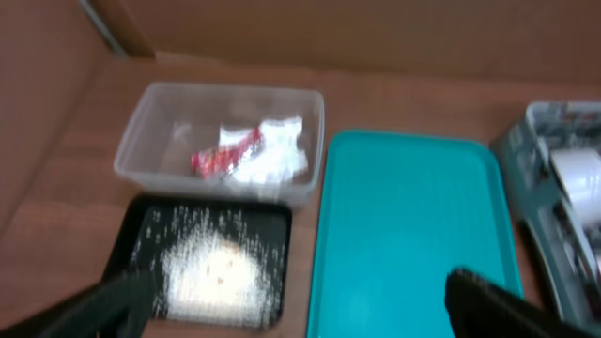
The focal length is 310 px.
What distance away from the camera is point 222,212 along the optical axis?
0.518m

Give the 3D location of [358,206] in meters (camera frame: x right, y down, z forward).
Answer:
(0.096, 0.061, 0.517)

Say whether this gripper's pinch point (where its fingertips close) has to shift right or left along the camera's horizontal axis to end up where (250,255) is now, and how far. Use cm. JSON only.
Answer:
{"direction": "left", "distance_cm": 8.0}

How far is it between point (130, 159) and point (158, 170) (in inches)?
2.89

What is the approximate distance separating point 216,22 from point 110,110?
29.5 cm

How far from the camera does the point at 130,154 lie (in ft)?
1.613

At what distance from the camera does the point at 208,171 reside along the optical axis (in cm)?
53.1

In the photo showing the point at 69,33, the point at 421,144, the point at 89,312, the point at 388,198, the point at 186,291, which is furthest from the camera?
the point at 69,33

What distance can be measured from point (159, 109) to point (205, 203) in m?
0.205

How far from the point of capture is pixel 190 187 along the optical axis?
1.534ft

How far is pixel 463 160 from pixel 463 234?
0.144 m

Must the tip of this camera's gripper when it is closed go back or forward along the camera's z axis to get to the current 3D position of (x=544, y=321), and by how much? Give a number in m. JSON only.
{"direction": "back", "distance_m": 0.034}

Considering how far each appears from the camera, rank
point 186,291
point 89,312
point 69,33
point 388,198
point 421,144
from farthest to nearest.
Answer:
point 69,33 → point 421,144 → point 388,198 → point 186,291 → point 89,312

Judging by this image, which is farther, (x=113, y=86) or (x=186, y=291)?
(x=113, y=86)

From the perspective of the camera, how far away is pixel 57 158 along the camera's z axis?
0.592 meters

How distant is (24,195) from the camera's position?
0.553 meters

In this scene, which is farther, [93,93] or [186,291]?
[93,93]

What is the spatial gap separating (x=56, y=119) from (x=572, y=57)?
3.392 ft

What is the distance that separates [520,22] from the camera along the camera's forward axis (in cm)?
54.0

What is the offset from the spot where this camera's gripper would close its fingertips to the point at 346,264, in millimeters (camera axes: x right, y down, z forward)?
(71, 111, 374)

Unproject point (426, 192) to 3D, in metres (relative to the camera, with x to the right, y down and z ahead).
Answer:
(0.216, 0.038, 0.525)

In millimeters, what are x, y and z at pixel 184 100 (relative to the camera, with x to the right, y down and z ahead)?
(-217, -129, 565)

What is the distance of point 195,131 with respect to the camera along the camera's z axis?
60.8cm

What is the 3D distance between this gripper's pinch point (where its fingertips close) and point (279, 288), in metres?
0.388

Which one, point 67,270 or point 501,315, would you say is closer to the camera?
point 501,315

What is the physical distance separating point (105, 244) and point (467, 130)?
0.684 metres

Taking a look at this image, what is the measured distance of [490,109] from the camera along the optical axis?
0.615 metres
